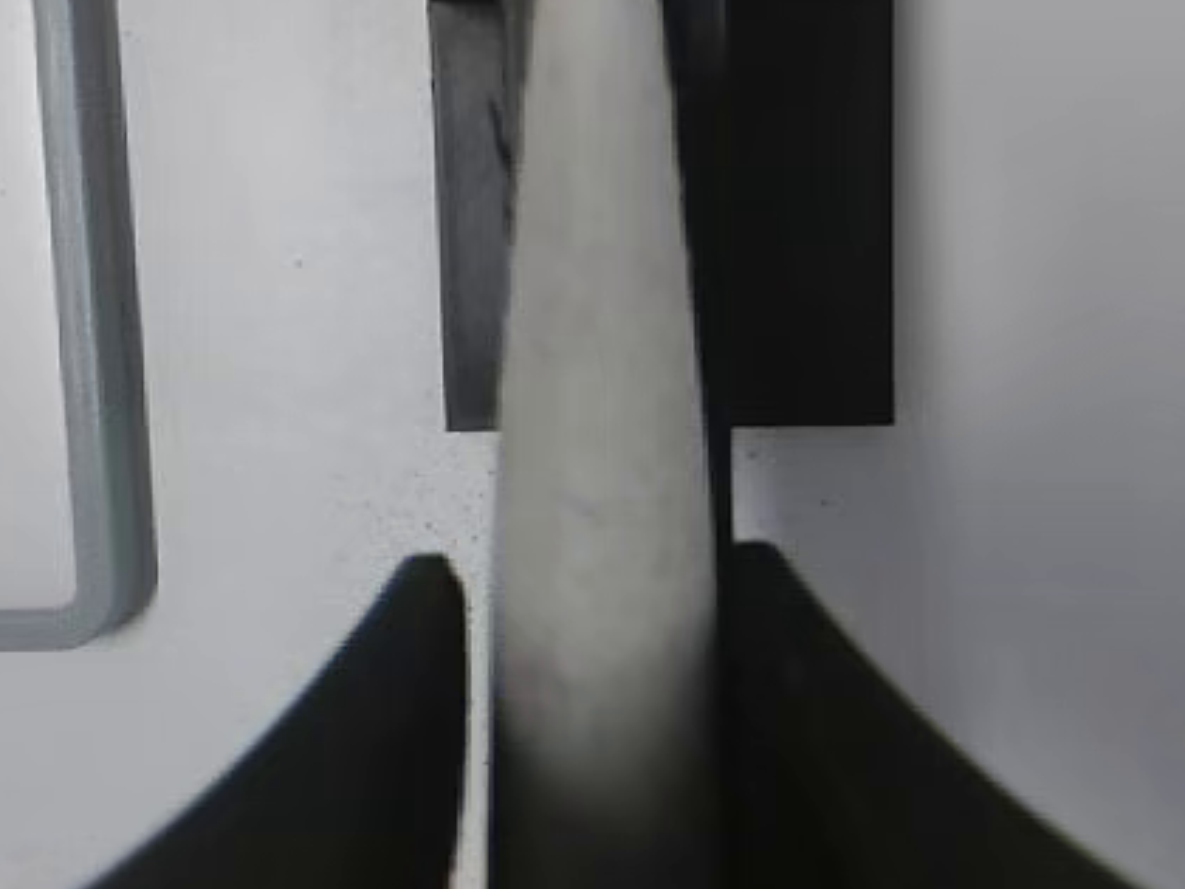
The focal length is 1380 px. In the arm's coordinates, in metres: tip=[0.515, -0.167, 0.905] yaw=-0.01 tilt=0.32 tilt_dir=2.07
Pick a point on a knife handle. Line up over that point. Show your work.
Knife handle: pixel (602, 452)
Spot straight below the gripper: (587, 665)
Offset right in the picture ≈ 0.004 m
Offset up in the picture ≈ 0.023 m
Picture right, in the arm's axes = (cos(yaw), sin(yaw)) = (cos(-0.01), sin(-0.01)) = (1.000, -0.010)
Picture up, in the arm's axes = (-sin(yaw), cos(yaw)) = (0.010, 1.000)
Move = offset right × picture right + offset up × picture up = 0.004 × (1.000, -0.010) + 0.023 × (0.010, 1.000) = (0.004, 0.023) m
New position = tip + move = (0.515, -0.167) + (0.004, 0.023) = (0.519, -0.144) m
Length of the move = √(0.004² + 0.023²) = 0.023 m
Lined up already (within 0.02 m)? 0.023 ≥ 0.02, so no
